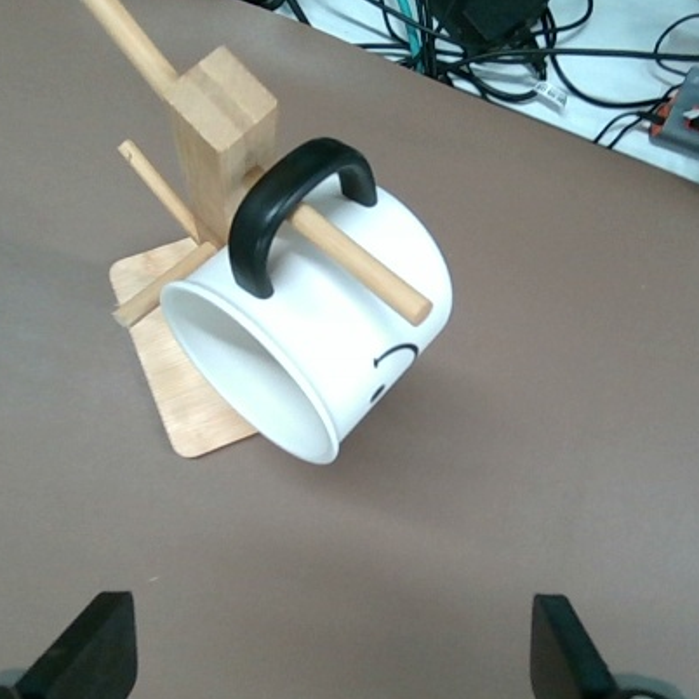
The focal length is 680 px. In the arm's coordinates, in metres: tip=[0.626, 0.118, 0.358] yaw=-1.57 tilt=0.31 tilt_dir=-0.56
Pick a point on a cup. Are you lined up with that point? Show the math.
Cup: pixel (336, 327)
Where the gripper would land: (286, 538)
Gap right in the image ≈ 0.008 m
Gap up in the image ≈ 0.093 m
Image right, in the arm's axes = (cos(yaw), sin(yaw)) = (cos(-1.57), sin(-1.57)) = (0.001, -1.000)
Image up, in the arm's axes = (-sin(yaw), cos(yaw)) = (1.000, 0.001)
Move = gap right × image right + gap up × image up = 0.008 × (0.001, -1.000) + 0.093 × (1.000, 0.001) = (0.093, -0.008) m
Goal = tip + move = (0.626, 0.118) + (0.093, -0.008) = (0.719, 0.110) m
Distance to move = √(0.093² + (-0.008)²) = 0.093 m
Lined up (within 0.02 m)? 0.093 ≥ 0.02, so no
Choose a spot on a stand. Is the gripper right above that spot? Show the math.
Stand: pixel (225, 119)
Where the gripper would land: (286, 538)
Gap right in the image ≈ -0.030 m
Gap up in the image ≈ 0.143 m
Image right, in the arm's axes = (cos(yaw), sin(yaw)) = (cos(-1.57), sin(-1.57)) = (0.001, -1.000)
Image up, in the arm's axes = (-sin(yaw), cos(yaw)) = (1.000, 0.001)
Move = gap right × image right + gap up × image up = -0.030 × (0.001, -1.000) + 0.143 × (1.000, 0.001) = (0.143, 0.030) m
Goal = tip + move = (0.626, 0.118) + (0.143, 0.030) = (0.769, 0.148) m
Distance to move = √(0.143² + 0.030²) = 0.146 m
Lined up (within 0.02 m)? 0.146 ≥ 0.02, so no
